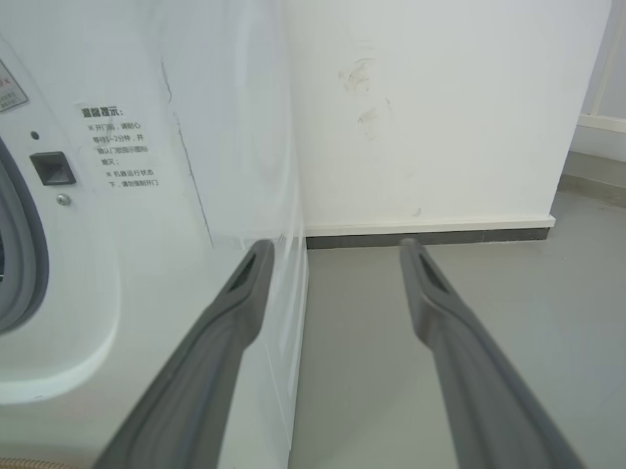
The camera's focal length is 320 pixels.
The distance between the camera and the point at <250, 75> comes out to 13.4 inches.
The point at <75, 225> and the point at <400, 124> are 27.6 inches apart.
The point at <75, 225> appears at a camera distance of 9.6 inches.
A straight line from the point at <90, 124> to the point at <576, 398> would be 29.4 inches long.
Judging by eye, the point at <259, 182> is 14.6 inches from the camera.
The point at <400, 124> and the point at <90, 124> differ in depth, and the closer of them is the point at <90, 124>.
